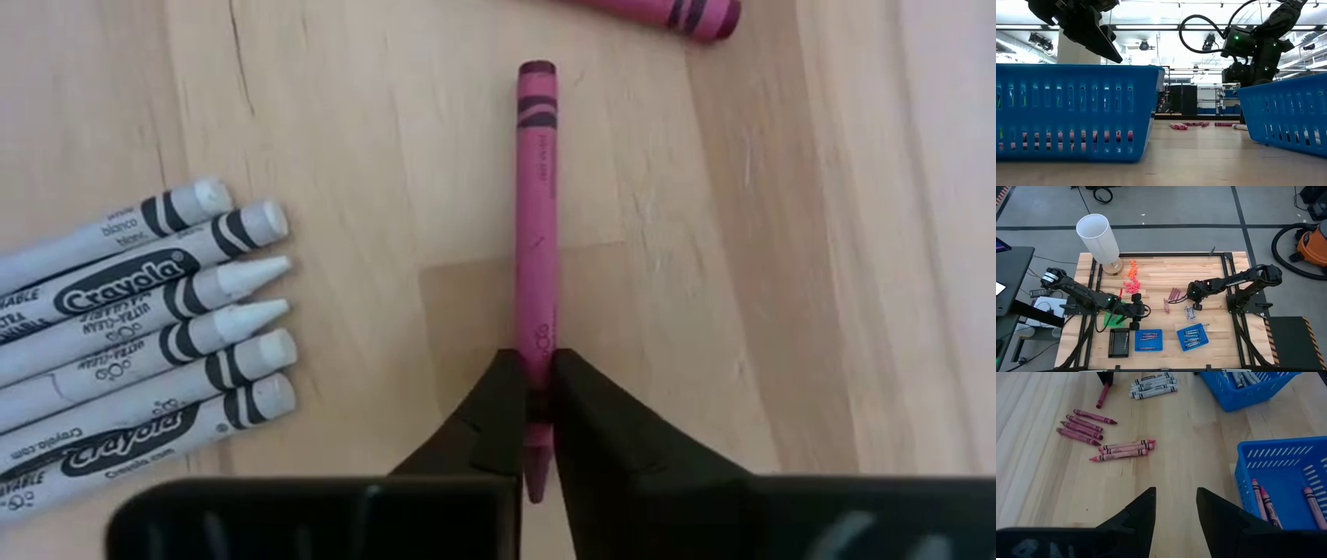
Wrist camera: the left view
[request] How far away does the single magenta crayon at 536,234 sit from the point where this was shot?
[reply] The depth is 9.6 centimeters.
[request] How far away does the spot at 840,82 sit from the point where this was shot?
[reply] The depth is 10.5 centimeters.
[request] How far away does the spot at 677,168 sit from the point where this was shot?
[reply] The depth is 10.5 centimeters.
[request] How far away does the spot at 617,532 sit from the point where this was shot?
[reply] The depth is 6.7 centimeters.
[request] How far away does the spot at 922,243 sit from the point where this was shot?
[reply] The depth is 10.7 centimeters.
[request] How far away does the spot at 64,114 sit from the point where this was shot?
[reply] The depth is 10.1 centimeters.
